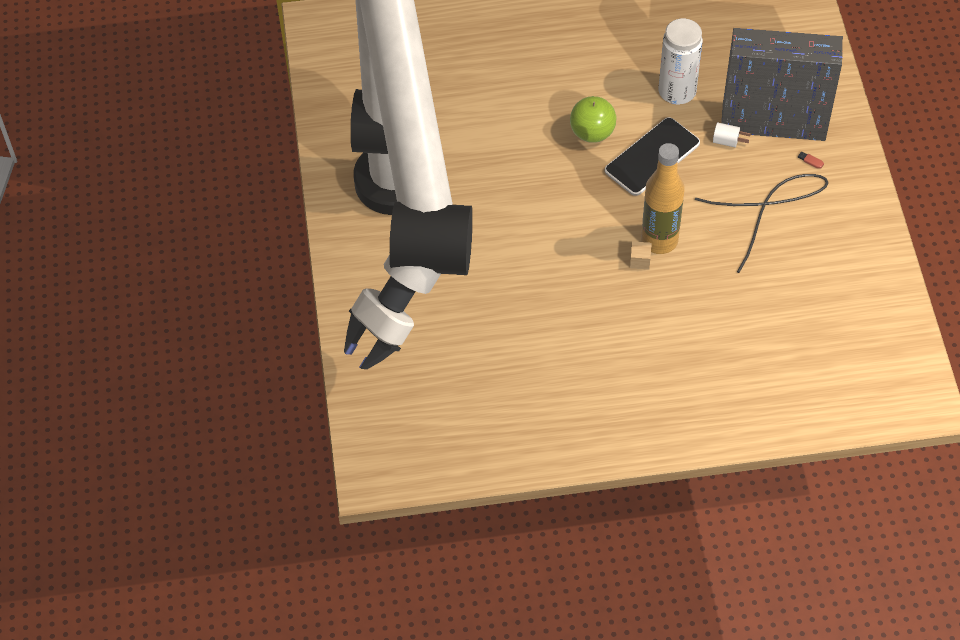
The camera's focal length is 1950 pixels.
Who's farther from the camera here, the spot at (409, 211) or the spot at (901, 505)?
the spot at (901, 505)
Distance of the cube seen at (640, 255) from the lens?
3.07 meters
Can you tell how far the phone seen at (646, 153) is from the camera?
3.20 meters
